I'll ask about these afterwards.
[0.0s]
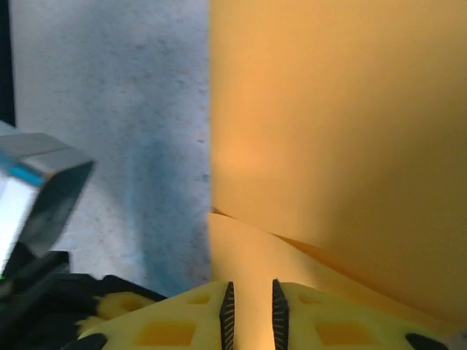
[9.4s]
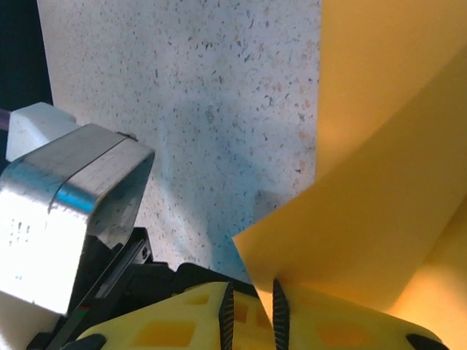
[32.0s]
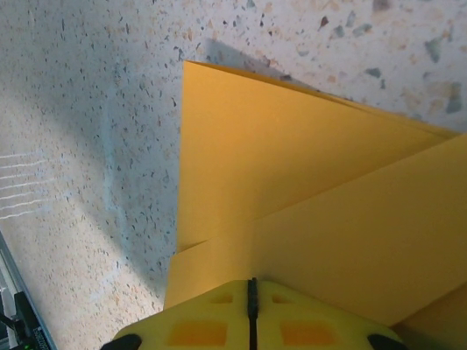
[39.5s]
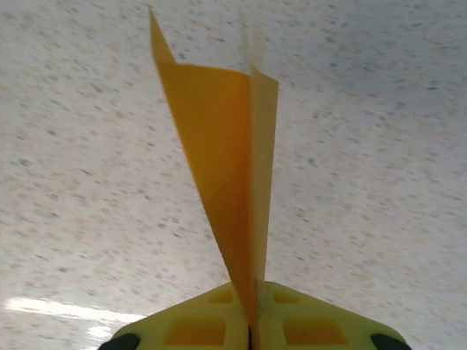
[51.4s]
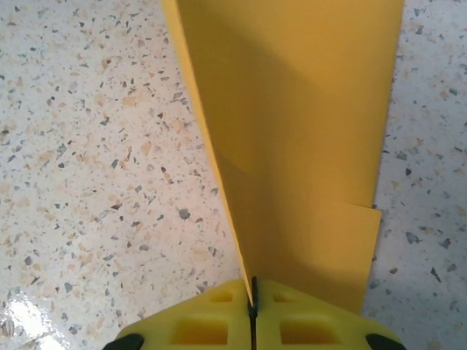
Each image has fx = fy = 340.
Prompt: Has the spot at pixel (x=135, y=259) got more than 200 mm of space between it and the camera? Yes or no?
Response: no

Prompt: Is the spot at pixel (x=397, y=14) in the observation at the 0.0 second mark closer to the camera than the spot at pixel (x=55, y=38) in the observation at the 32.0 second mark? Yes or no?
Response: yes

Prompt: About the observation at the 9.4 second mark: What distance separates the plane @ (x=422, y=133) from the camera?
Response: 87 mm

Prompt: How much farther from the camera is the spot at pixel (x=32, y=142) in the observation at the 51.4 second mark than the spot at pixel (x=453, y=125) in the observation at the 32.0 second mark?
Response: 72 mm

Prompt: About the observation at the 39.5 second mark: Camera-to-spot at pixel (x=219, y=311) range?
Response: 72 mm

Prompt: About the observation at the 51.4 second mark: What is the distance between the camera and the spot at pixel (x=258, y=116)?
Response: 119 mm

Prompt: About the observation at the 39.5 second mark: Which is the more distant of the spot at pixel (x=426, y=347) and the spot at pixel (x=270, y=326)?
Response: the spot at pixel (x=426, y=347)

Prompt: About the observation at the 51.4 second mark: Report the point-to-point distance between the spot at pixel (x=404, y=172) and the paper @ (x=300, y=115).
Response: 39 mm

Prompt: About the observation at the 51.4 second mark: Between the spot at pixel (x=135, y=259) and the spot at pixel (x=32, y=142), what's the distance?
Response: 59 mm

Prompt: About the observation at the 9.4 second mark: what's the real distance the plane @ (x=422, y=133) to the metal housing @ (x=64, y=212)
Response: 91 mm

